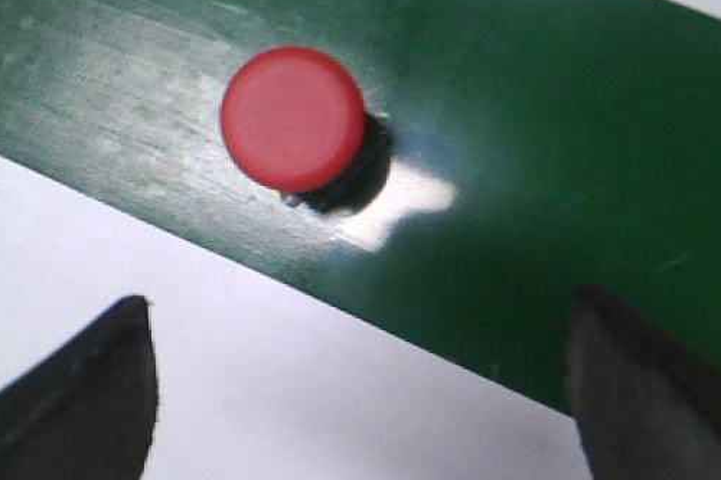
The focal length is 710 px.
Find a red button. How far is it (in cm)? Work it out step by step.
Location: (294, 114)
Endpoints: (243, 68), (345, 170)
Span in the image = sqrt((345 - 243)^2 + (170 - 68)^2) = 144 px
Actual span: about 3.8 cm
Distance = focal length * actual span / span in the image = 710 * 3.8 / 144 = 18.7 cm
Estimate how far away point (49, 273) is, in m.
0.333
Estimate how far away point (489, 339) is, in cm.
24.4
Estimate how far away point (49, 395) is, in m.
0.083
